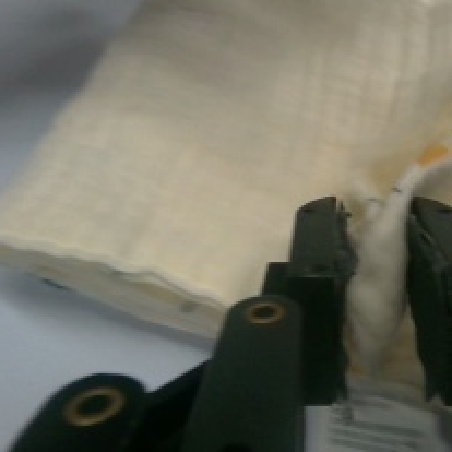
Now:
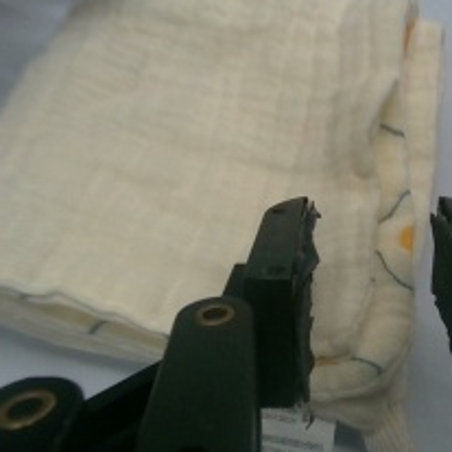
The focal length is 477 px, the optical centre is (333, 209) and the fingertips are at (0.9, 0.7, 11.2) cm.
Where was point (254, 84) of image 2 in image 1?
[339, 63]
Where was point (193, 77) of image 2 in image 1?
[278, 54]
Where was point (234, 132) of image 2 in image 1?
[319, 112]
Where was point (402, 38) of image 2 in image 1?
out of view
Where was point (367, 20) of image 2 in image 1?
out of view
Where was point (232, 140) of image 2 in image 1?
[317, 120]
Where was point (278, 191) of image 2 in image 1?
[361, 174]
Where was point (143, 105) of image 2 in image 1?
[228, 81]
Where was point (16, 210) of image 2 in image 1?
[109, 184]
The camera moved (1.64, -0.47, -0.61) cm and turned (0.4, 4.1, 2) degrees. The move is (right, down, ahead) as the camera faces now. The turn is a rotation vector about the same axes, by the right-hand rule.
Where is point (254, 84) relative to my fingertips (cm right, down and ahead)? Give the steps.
In image 1: (339, 63)
Lens distortion: small
Without the rotation = (339, 63) rotated by (-0.4, -4.1, -2) degrees = (300, 67)
Shift in x = 300 - 254 = 46 px
Pixels from centre = 300 - 333 = -33 px
Depth = (focal length · move right - pixels from centre · move ahead) / shift = (477 · 1.64 - (-33) · (-0.61)) / 46 = (782.28 - 20.13) / 46 = 762.15 / 46 = 16.6 cm
Right of the camera = (x - centre x) · depth / focal length = (254 - 333) · 16.6 / 477 = -2.7 cm
Down from the camera = (y - centre y) · depth / focal length = (84 - 209) · 16.6 / 477 = -4.4 cm
From the fingertips = (right, down, depth) - fingertips = (-2.7, -4.4, 16.6) - (0.9, 0.7, 11.2) = (-3.6, -5.1, 5.4) cm
If I closed now, would that point be between the fingertips? no
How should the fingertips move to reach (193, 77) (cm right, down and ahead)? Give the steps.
In image 1: (278, 54)
Lens distortion: small
Without the rotation = (278, 54) rotated by (-0.4, -4.1, -2) degrees = (238, 59)
Shift in x = 238 - 193 = 45 px
Pixels from centre = 238 - 333 = -95 px
Depth = (focal length · move right - pixels from centre · move ahead) / shift = (477 · 1.64 - (-95) · (-0.61)) / 45 = (782.28 - 57.95) / 45 = 724.33 / 45 = 16.1 cm
Right of the camera = (x - centre x) · depth / focal length = (193 - 333) · 16.1 / 477 = -4.7 cm
Down from the camera = (y - centre y) · depth / focal length = (77 - 209) · 16.1 / 477 = -4.5 cm
From the fingertips = (right, down, depth) - fingertips = (-4.7, -4.5, 16.1) - (0.9, 0.7, 11.2) = (-5.6, -5.2, 4.9) cm
If I closed now, would that point be between the fingertips? no
